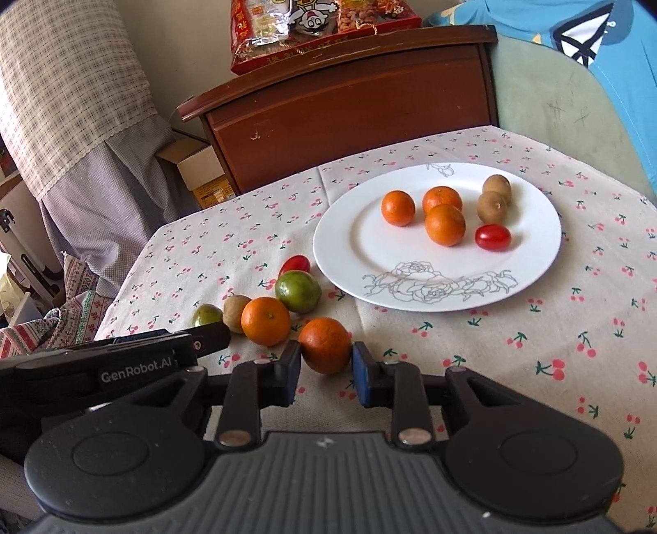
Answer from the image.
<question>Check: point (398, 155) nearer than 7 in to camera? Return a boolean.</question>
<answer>false</answer>
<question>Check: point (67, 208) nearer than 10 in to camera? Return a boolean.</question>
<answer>false</answer>
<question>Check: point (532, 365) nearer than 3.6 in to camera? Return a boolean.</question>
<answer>false</answer>
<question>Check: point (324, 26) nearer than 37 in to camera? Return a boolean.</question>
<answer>true</answer>
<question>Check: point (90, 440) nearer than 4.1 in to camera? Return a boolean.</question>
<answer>true</answer>
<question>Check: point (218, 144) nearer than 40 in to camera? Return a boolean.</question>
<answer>true</answer>
